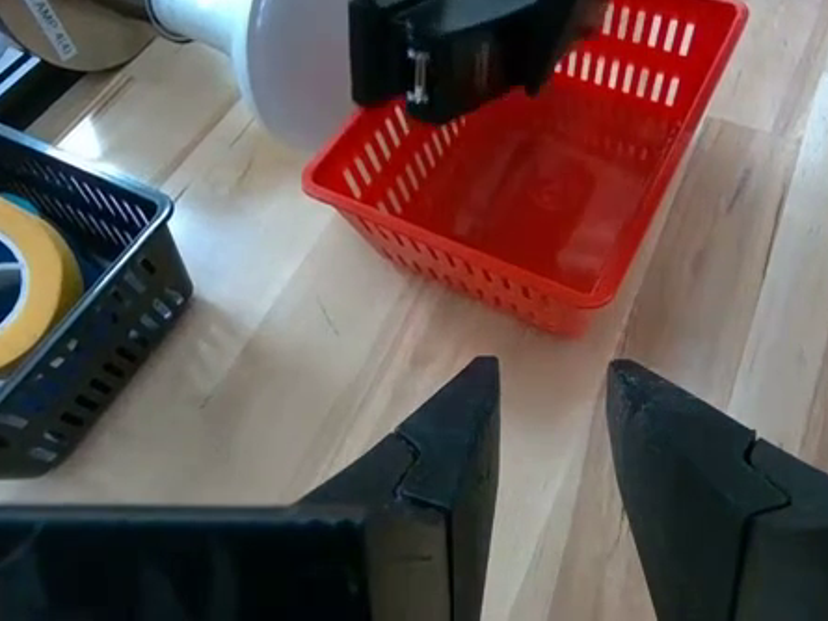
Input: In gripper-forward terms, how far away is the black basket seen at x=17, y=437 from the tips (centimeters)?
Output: Roughly 6.8 cm
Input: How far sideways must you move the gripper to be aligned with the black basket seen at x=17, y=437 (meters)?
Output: Left by 0.167 m
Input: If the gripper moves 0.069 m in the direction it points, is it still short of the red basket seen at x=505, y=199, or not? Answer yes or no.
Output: Yes
